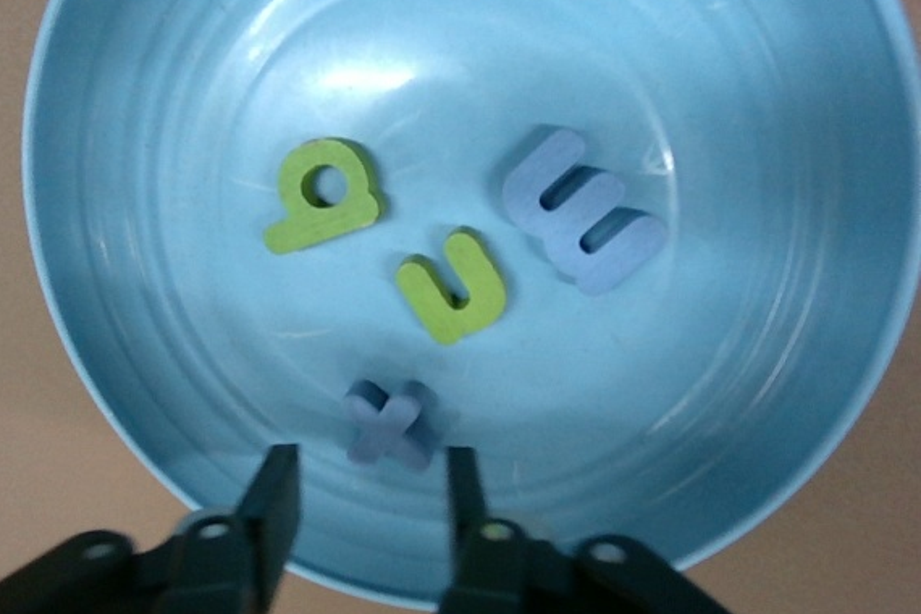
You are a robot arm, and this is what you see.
Question: Is the blue plate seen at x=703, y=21 positioned to the left or right of the gripper in this frame?
Answer: right

Question: wrist camera vertical offset from the gripper axis to the blue plate
In mm, please. A rough figure will do. Just the number. Count up as positive.
Answer: 117

